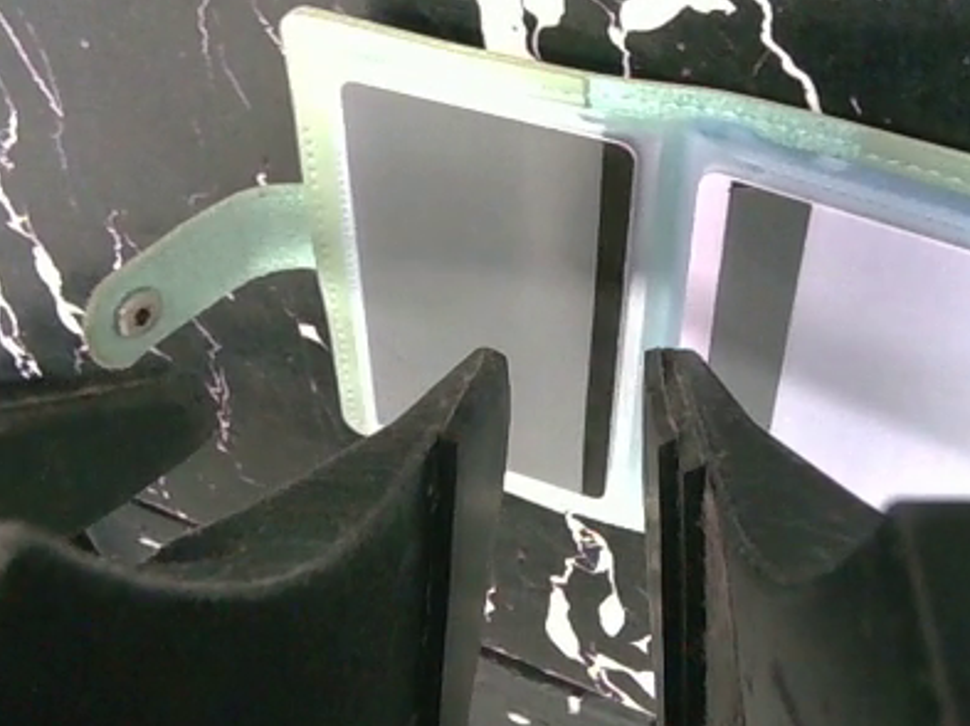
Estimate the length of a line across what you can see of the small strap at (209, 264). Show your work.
Real span ~ 4.6 cm
Opposite edges: (87, 330), (305, 213)
Span in the image = sqrt((305 - 87)**2 + (330 - 213)**2) = 247 px
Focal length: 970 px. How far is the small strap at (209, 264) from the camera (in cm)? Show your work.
Distance = focal length * real span / span in the image = 970 * 4.6 / 247 = 18.1 cm
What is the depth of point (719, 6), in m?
0.146
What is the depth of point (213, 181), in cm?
21.9
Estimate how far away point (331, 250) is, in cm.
19.3
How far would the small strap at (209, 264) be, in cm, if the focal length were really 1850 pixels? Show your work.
Distance = focal length * real span / span in the image = 1850 * 4.6 / 247 = 34.5 cm
